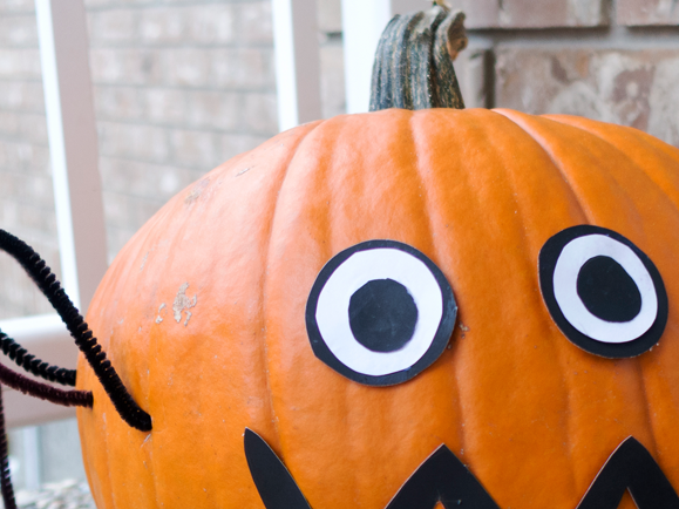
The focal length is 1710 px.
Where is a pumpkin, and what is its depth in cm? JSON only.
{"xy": [454, 401], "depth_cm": 60.6}
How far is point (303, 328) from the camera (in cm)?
61.0
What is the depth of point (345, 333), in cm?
60.6
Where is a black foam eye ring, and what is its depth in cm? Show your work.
Pixel: (380, 313)
Endpoints: (306, 331), (453, 294)
Size in the image = √((453 - 306)² + (331 - 294)²) = 152 px
True size ≈ 5.3 cm
Depth = focal length × true size / size in the image = 1710 × 5.3 / 152 = 59.6 cm
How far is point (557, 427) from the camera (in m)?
0.611
